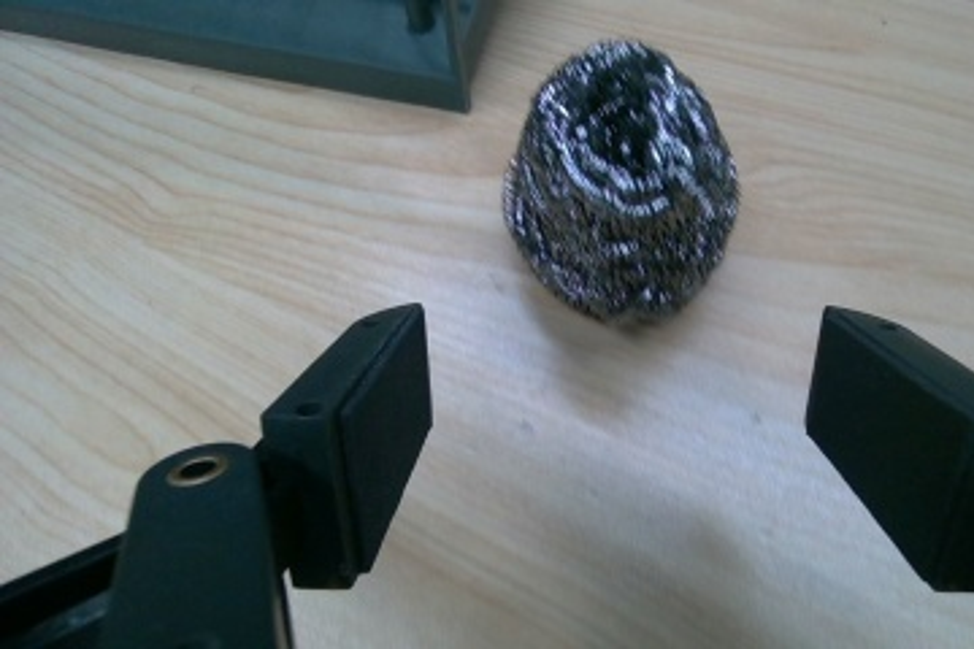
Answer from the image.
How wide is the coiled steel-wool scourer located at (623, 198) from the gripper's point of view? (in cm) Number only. 5.8
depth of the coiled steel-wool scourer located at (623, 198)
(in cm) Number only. 12.1
